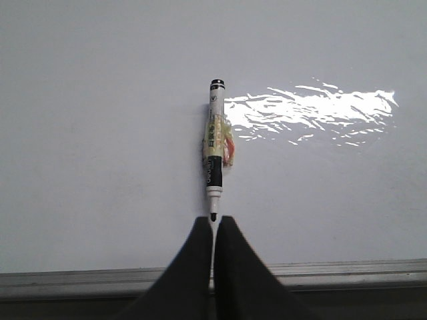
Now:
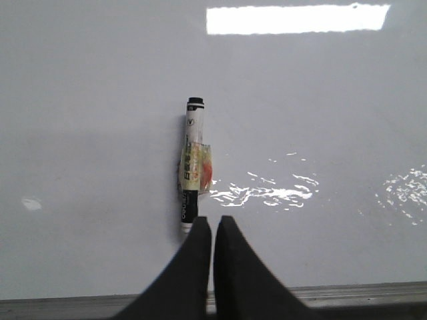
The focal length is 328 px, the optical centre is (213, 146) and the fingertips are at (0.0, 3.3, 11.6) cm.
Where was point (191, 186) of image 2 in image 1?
[215, 152]
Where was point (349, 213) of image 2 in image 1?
[374, 186]
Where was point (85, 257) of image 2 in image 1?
[113, 229]
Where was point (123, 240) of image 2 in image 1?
[150, 212]
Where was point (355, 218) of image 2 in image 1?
[380, 191]
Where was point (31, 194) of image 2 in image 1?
[69, 171]
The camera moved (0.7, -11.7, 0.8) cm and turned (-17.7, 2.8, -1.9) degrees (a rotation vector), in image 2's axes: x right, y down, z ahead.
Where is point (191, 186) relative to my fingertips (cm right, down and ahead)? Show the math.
Match in image 1: (215, 152)
Lens distortion: small
Corrected for the turn = (215, 152) rotated by (17.7, -2.8, 1.9) degrees = (200, 48)
Parallax in y = 48 − 186 = -138 px
Pixels from centre = 48 − 146 = -98 px
Depth = (focal length × move down − pixels from centre × move ahead) ÷ parallax = (328 × (-11.7) − (-98) × 0.8) ÷ (-138) = (-3837.6 − (-78.4)) ÷ (-138) = -3759.2 ÷ (-138) = 27.2 cm
Right of the camera = (x − centre x) × depth ÷ focal length = (191 − 213) × 27.2 ÷ 328 = -1.8 cm
Down from the camera = (y − centre y) × depth ÷ focal length = (186 − 146) × 27.2 ÷ 328 = 3.3 cm
From the fingertips = (right, down, depth) − fingertips = (-1.8, 3.3, 27.2) − (0.0, 3.3, 11.6) = (-1.8, 0.0, 15.6) cm
Between the fingers? no
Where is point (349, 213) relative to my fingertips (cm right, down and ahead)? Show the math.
Match in image 1: (374, 186)
Lens distortion: small
Corrected for the turn = (374, 186) rotated by (17.7, -2.8, 1.9) degrees = (356, 89)
Parallax in y = 89 − 213 = -124 px
Pixels from centre = 89 − 146 = -57 px
Depth = (focal length × move down − pixels from centre × move ahead) ÷ parallax = (328 × (-11.7) − (-57) × 0.8) ÷ (-124) = (-3837.6 − (-45.6)) ÷ (-124) = -3792 ÷ (-124) = 30.6 cm
Right of the camera ≈ 12.6 cm
Down from the camera ≈ 6.1 cm
From the fingertips = (right, down, depth) − fingertips = (12.6, 6.1, 30.6) − (0.0, 3.3, 11.6) = (12.6, 2.8, 19.0) cm
Between the fingers? no
